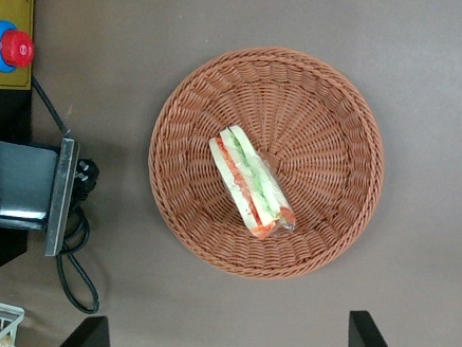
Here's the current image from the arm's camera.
Looking at the picture, what's the actual width of the basket at pixel (350, 139) (millimetres)? No need to be exact. Answer: 293
how far between the sandwich at pixel (251, 181) and the basket at pixel (350, 139)
(in millimetres) No need to be exact. Answer: 148
